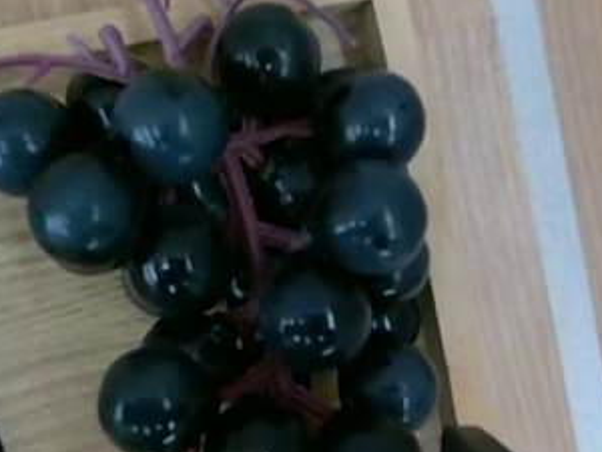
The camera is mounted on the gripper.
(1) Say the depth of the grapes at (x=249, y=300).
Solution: Close to 16.0 centimeters.
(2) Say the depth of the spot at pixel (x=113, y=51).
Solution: Close to 15.1 centimeters.
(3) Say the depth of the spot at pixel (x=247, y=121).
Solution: Close to 15.9 centimeters.
